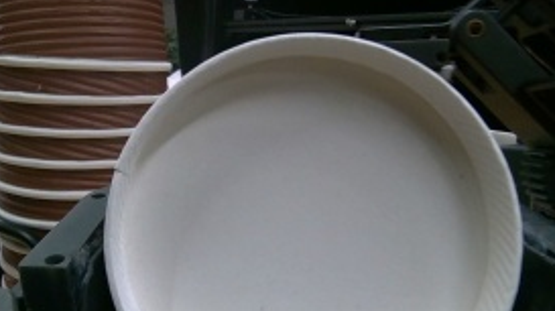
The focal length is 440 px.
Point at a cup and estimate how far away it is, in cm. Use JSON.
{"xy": [314, 236], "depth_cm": 8.4}
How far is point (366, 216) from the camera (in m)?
0.084
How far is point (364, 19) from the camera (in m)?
1.128
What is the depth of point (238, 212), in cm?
8.4
